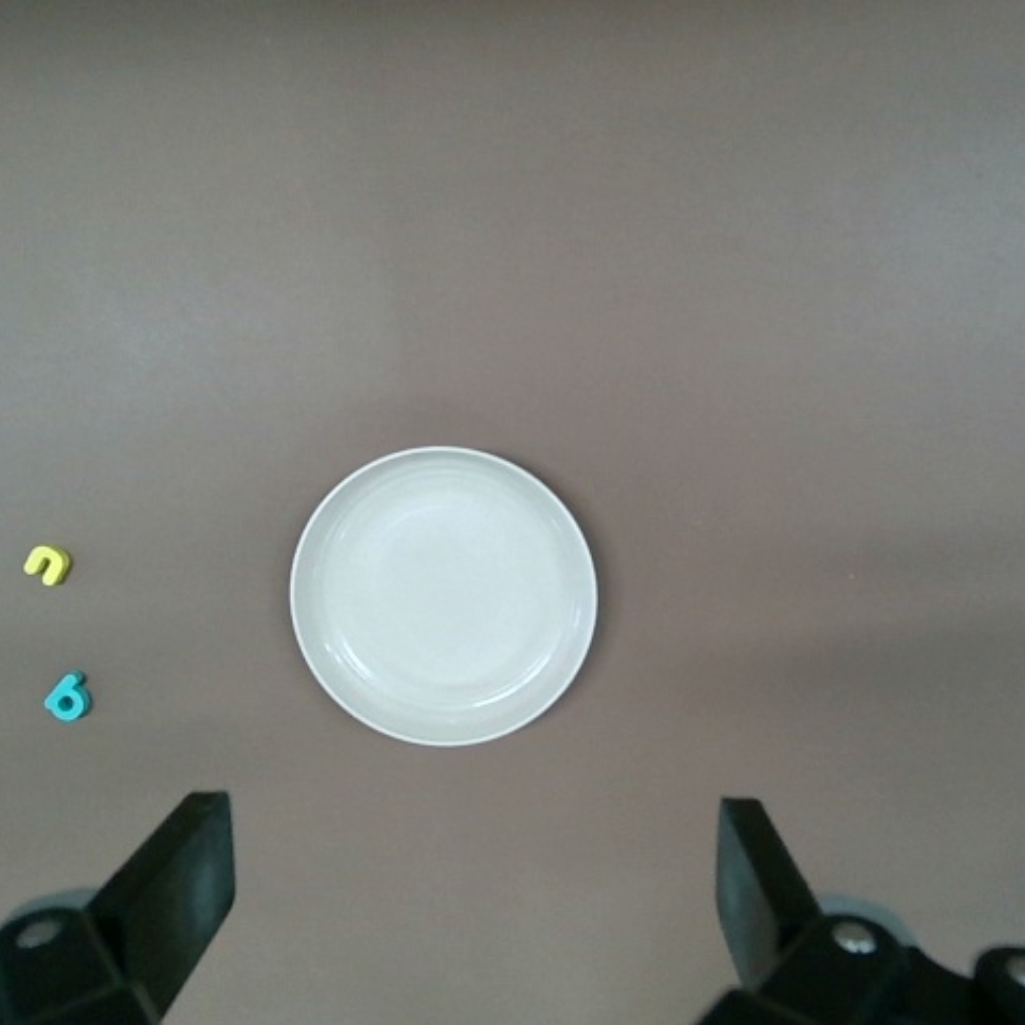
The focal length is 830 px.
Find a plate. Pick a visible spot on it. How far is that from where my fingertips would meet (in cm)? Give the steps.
Where the fingertips would meet: pixel (482, 816), depth ≈ 16.4 cm
Plate: pixel (443, 586), depth ≈ 55.6 cm
Ahead = object depth − fingertip depth = 55.6 − 16.4 = 39.2 cm
Right of the fingertips ≈ -5.2 cm
Down from the fingertips ≈ -1.3 cm
Distance = √(ahead² + right² + down²) = √(39.2² + (-5.2)² + (-1.3)²) = 39.6 cm
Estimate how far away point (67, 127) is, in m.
0.53
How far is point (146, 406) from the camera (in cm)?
55.0
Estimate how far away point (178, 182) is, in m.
0.53
